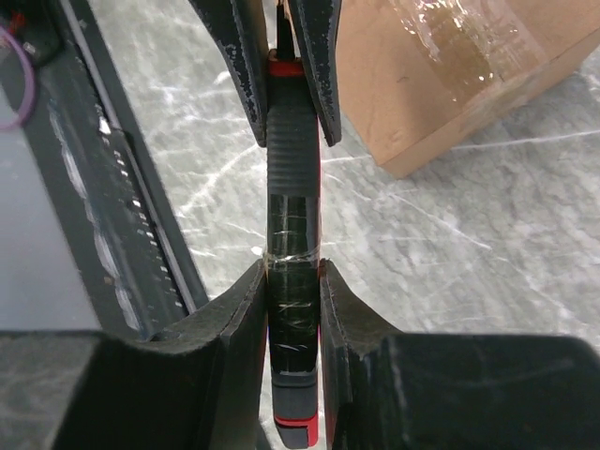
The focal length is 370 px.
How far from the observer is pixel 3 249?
18.89 inches

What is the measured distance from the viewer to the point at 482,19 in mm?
201

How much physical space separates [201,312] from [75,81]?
0.46 metres

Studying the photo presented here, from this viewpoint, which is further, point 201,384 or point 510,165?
point 510,165

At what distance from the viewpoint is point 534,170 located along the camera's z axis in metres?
0.29

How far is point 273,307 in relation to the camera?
0.396 feet

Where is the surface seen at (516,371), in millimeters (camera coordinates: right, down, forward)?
(20, 15, 36)

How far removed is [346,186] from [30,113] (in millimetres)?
410

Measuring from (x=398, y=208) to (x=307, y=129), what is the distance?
8.76 inches

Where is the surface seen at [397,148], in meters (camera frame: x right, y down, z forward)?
(0.053, -0.044, 0.217)

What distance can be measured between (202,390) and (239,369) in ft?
0.07

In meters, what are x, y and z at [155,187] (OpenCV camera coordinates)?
(-0.167, -0.040, 0.404)

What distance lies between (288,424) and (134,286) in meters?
0.34

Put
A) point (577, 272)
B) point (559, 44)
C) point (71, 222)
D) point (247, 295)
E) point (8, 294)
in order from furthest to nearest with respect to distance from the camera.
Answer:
point (8, 294)
point (71, 222)
point (577, 272)
point (559, 44)
point (247, 295)

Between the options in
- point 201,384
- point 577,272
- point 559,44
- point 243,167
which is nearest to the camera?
point 201,384

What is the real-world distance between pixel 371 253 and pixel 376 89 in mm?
154

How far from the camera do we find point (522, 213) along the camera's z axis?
29.0 centimetres

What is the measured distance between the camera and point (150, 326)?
0.41 meters

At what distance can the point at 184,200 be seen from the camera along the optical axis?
391mm

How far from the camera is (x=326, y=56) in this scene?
0.10 metres

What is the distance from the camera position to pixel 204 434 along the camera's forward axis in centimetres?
6.2

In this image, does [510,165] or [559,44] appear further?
[510,165]

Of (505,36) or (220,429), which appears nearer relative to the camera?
(220,429)
